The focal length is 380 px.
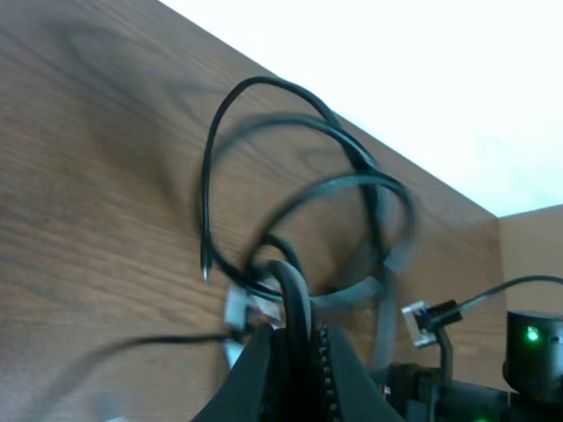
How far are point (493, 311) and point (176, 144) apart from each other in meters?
0.798

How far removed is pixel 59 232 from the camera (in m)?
0.332

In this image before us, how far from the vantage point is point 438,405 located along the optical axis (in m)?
0.326

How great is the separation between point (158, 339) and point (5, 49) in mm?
288

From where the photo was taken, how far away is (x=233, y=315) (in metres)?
0.421

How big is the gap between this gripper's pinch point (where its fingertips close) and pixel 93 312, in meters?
0.297

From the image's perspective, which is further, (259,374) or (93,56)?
(93,56)

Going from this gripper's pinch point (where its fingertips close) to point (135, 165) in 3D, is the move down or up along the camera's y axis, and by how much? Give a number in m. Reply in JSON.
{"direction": "up", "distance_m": 0.079}

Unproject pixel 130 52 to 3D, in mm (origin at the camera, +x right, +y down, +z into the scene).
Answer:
(-158, -167, 408)

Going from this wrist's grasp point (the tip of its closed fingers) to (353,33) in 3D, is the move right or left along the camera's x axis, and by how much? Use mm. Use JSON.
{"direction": "right", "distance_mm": 84}

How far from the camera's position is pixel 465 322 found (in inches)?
29.55

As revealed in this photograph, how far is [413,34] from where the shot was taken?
0.449 metres

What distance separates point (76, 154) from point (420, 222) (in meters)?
0.586

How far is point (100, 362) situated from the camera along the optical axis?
13.03 inches

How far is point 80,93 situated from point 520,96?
1.850 ft

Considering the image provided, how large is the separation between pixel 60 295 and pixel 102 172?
11.5cm

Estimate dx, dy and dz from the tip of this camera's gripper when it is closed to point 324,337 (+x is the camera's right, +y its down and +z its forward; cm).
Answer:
(0.6, -0.6, -1.1)

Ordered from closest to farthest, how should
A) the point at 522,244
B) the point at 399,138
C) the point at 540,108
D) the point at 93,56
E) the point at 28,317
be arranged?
the point at 28,317 < the point at 93,56 < the point at 540,108 < the point at 399,138 < the point at 522,244

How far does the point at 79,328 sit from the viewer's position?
326 millimetres

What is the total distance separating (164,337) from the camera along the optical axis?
370mm

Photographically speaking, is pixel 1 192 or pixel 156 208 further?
pixel 156 208

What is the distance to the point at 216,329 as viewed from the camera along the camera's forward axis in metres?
0.405

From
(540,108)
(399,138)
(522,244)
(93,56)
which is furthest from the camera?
(522,244)

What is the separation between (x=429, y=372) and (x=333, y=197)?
0.945 feet

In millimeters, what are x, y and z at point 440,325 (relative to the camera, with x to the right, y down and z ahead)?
(150, 108, 350)

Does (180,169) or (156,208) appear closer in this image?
(156,208)

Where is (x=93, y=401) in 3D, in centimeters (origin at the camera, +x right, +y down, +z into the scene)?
(-15.6, 15.8, 32.2)
